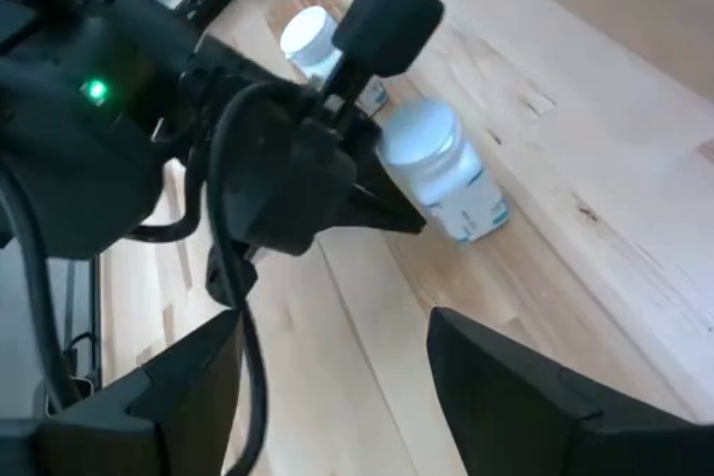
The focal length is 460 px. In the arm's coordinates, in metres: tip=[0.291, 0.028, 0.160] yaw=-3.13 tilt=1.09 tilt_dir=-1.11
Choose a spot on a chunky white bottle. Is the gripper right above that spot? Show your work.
Chunky white bottle: pixel (428, 155)
Spot straight below the gripper: (538, 437)
Gap right in the image ≈ 0.005 m (as if seen from straight overhead; perspective puts the point's pixel left of the landing spot)
Gap up in the image ≈ 0.112 m
Image right, in the arm's axes = (cos(yaw), sin(yaw)) = (cos(-3.13), sin(-3.13)) = (-1.000, -0.012)
Image up, in the arm's axes = (-sin(yaw), cos(yaw)) = (0.012, -1.000)
Move = gap right × image right + gap up × image up = 0.005 × (-1.000, -0.012) + 0.112 × (0.012, -1.000) = (-0.004, -0.112) m
Target = tip + move = (0.291, 0.028) + (-0.004, -0.112) = (0.287, -0.084) m
Length of the move = √((-0.004)² + (-0.112)²) = 0.112 m
Lined up (within 0.02 m)? 0.112 ≥ 0.02, so no
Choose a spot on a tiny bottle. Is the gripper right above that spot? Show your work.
Tiny bottle: pixel (306, 40)
Spot straight below the gripper: (538, 437)
Gap right in the image ≈ -0.057 m
Gap up in the image ≈ 0.251 m
Image right, in the arm's axes = (cos(yaw), sin(yaw)) = (cos(-3.13), sin(-3.13)) = (-1.000, -0.012)
Image up, in the arm's axes = (-sin(yaw), cos(yaw)) = (0.012, -1.000)
Move = gap right × image right + gap up × image up = -0.057 × (-1.000, -0.012) + 0.251 × (0.012, -1.000) = (0.060, -0.250) m
Target = tip + move = (0.291, 0.028) + (0.060, -0.250) = (0.351, -0.222) m
Length of the move = √(0.060² + (-0.250)²) = 0.257 m
Lined up (within 0.02 m)? 0.257 ≥ 0.02, so no
